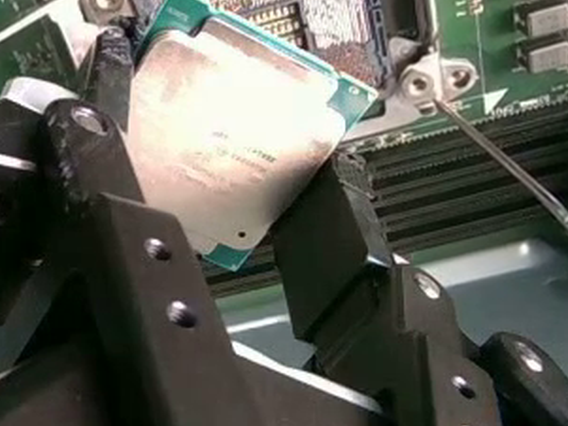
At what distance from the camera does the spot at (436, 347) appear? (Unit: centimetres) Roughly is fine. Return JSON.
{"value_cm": 10}
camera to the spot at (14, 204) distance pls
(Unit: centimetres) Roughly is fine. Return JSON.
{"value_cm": 11}
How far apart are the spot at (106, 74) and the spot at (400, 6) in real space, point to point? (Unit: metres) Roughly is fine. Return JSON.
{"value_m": 0.09}
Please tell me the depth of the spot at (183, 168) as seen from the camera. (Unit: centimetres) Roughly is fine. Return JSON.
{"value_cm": 15}
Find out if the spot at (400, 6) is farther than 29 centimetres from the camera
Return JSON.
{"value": false}
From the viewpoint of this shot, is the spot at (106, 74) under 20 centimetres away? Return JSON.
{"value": true}
